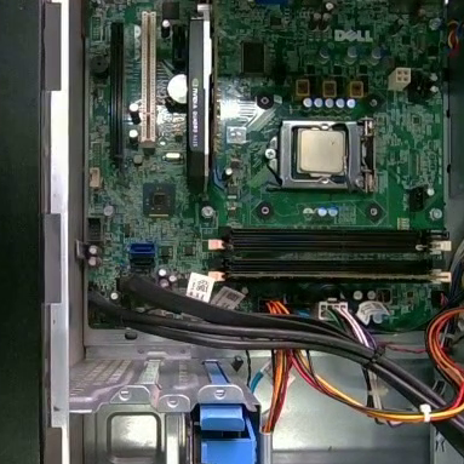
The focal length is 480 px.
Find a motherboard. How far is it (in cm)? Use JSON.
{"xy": [267, 166], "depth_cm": 32.3}
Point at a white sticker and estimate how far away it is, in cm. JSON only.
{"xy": [201, 284], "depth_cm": 25.3}
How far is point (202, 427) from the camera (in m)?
0.178
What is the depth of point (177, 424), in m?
0.184
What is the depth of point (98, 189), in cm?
31.8
